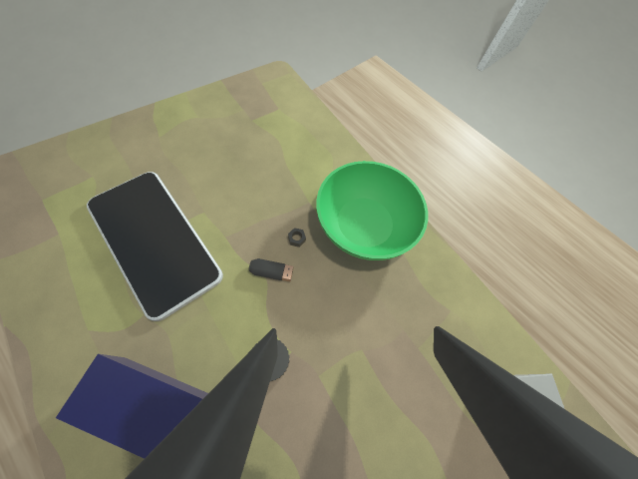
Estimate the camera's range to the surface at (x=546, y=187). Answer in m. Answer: around 0.365 meters
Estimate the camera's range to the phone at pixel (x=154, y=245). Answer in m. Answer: around 0.282 meters
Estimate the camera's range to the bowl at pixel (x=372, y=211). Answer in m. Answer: around 0.324 meters
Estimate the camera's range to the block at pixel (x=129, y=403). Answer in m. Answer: around 0.202 meters
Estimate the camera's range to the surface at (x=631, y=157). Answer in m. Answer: around 1.441 meters
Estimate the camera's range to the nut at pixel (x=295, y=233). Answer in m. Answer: around 0.304 meters
